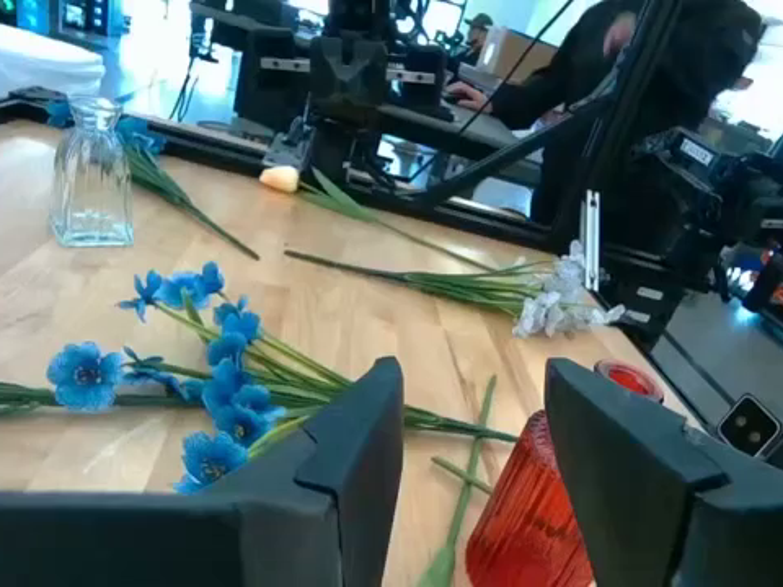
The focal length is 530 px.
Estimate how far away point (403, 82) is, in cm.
54.4
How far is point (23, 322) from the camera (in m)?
0.334
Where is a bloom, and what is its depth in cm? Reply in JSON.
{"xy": [82, 372], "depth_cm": 27.0}
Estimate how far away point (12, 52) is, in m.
2.008
